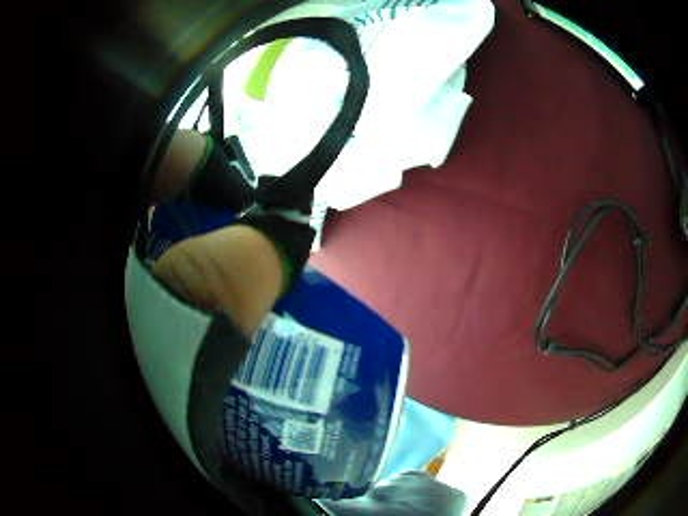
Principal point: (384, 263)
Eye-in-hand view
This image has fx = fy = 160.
the surface at <504, 192> vs the surface at <435, 179> closest:
the surface at <504, 192>
distance camera to the surface at <450, 188>:
102 mm
the surface at <454, 142> depth (from camera):
88 mm
estimated depth of the surface at <489, 201>:
89 mm
